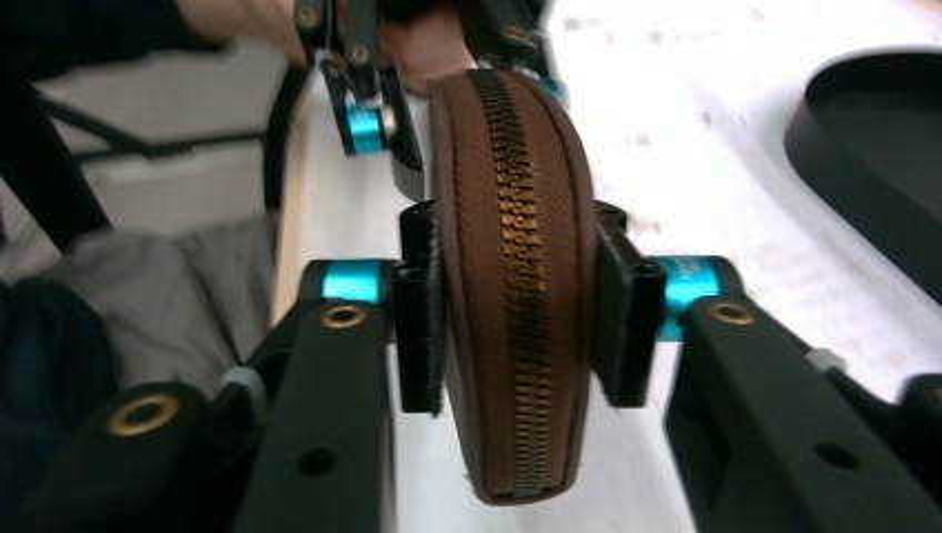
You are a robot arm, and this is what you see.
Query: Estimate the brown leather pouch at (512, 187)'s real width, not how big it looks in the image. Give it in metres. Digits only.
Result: 0.026
